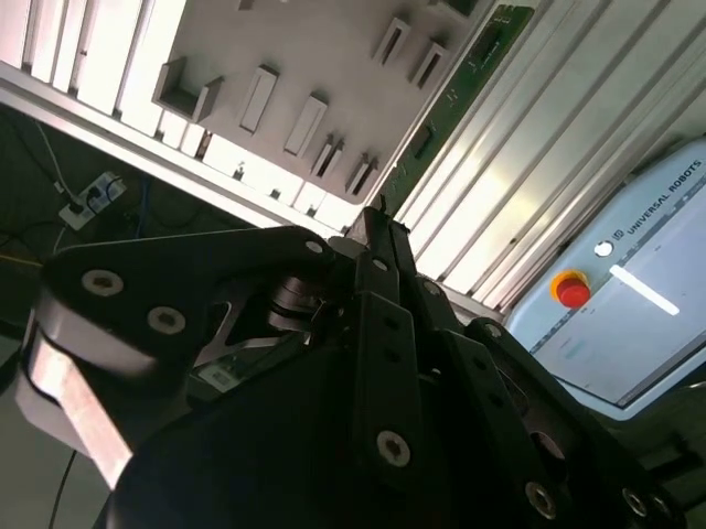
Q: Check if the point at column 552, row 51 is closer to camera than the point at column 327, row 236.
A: Yes
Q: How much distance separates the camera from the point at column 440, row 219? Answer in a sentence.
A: From the viewpoint of this photo, the point at column 440, row 219 is 44.5 cm away.
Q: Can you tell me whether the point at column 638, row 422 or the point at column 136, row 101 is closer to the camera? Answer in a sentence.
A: Between the point at column 638, row 422 and the point at column 136, row 101, the lens is nearest to the point at column 136, row 101.
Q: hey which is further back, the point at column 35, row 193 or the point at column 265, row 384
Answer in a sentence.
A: Ranking the point at column 35, row 193 and the point at column 265, row 384 by depth, the farther comes out as the point at column 35, row 193.
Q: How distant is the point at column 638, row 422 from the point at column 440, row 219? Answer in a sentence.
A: The straight-line distance between the point at column 440, row 219 and the point at column 638, row 422 is 199.7 cm.
